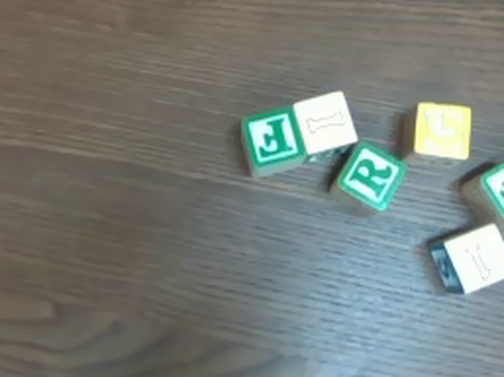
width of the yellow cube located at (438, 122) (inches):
1.3
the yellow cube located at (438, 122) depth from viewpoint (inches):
14.0
